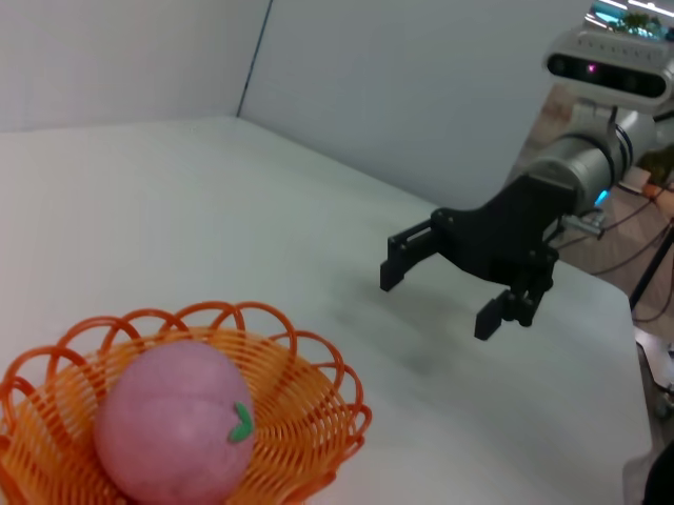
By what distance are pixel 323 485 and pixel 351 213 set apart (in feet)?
1.501

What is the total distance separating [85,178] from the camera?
531 mm

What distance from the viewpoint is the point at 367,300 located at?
0.499 metres

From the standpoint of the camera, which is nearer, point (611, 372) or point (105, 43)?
point (611, 372)

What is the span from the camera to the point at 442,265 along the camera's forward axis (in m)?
0.634

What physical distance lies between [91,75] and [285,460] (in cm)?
47.9

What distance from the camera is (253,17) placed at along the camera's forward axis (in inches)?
33.12

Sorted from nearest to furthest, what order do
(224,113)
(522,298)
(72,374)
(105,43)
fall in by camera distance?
(72,374) < (522,298) < (105,43) < (224,113)

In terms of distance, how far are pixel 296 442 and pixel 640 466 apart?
0.245m

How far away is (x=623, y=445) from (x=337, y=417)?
0.232m

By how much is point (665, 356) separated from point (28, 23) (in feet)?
7.979

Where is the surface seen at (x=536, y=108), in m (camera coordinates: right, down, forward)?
(0.254, -0.181, 0.795)

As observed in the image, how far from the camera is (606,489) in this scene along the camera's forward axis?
0.375 m

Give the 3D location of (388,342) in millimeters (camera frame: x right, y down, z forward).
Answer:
(41, 61, 449)

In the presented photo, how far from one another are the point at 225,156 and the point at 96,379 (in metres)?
0.483

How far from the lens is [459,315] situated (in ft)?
1.753

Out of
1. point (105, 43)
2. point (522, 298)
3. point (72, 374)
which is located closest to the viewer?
point (72, 374)

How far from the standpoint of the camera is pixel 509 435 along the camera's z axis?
15.44 inches

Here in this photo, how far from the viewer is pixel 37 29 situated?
54.4 centimetres

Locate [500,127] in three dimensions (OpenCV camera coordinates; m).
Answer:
(0.216, -0.162, 0.814)

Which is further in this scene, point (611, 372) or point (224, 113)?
point (224, 113)

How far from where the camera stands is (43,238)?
1.374ft
